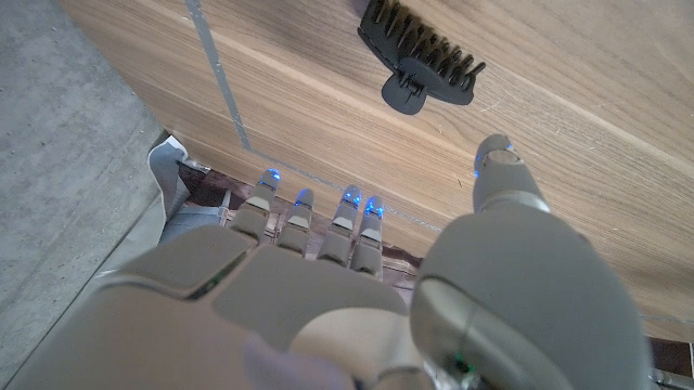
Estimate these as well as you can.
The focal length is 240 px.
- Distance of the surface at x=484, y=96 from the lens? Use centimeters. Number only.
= 23.0
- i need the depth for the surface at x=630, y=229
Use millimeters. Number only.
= 327
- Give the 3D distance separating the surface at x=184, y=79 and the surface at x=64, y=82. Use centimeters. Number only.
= 17.9
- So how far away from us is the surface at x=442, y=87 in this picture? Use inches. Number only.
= 7.3
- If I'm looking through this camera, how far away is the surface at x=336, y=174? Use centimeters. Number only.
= 48.3
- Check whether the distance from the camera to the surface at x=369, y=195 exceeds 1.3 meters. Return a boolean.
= False
